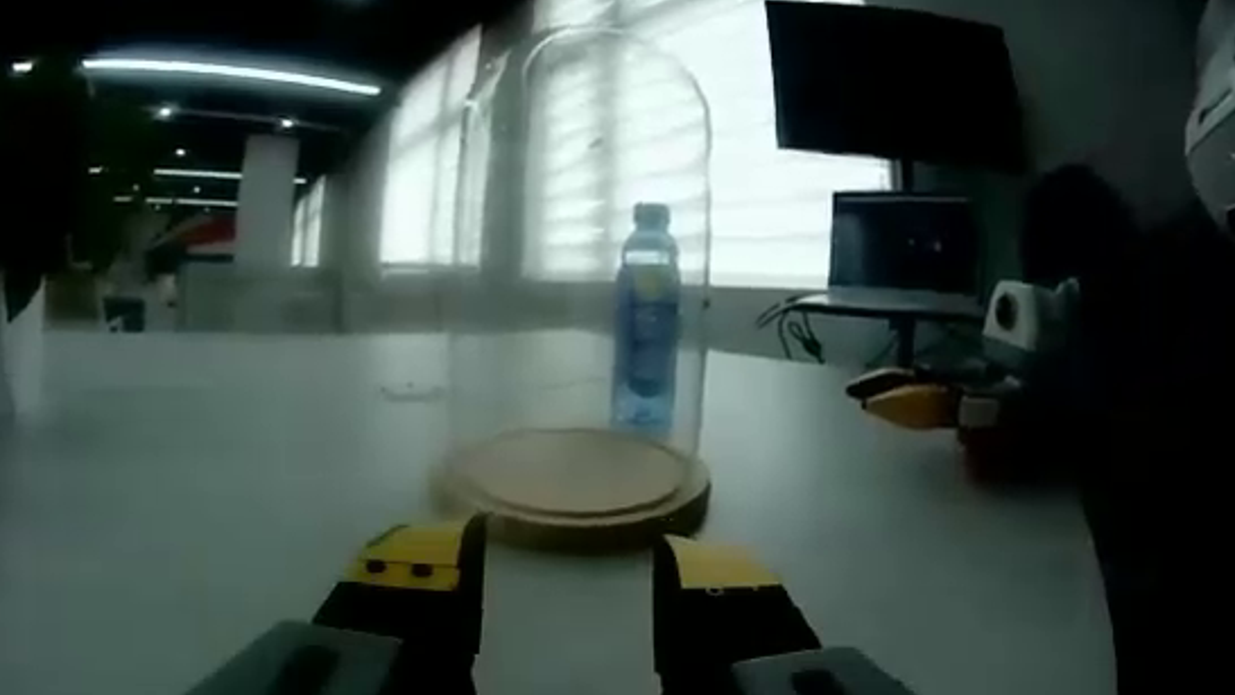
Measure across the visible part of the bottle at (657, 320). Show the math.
Actual span ~ 3.6 cm
Endpoints: (616, 319), (680, 322)
Span in pixels = sqrt((680 - 616)**2 + (322 - 319)**2) = 64 px
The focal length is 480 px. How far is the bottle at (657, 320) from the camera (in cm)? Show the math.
Distance from the camera = focal length * actual span / span in pixels = 480 * 3.6 / 64 = 27.0 cm
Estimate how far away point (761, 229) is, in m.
1.51
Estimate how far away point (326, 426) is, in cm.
37.8
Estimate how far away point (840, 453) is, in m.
0.35
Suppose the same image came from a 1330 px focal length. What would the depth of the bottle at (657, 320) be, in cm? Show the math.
Distance from the camera = focal length * actual span / span in pixels = 1330 * 3.6 / 64 = 74.8 cm
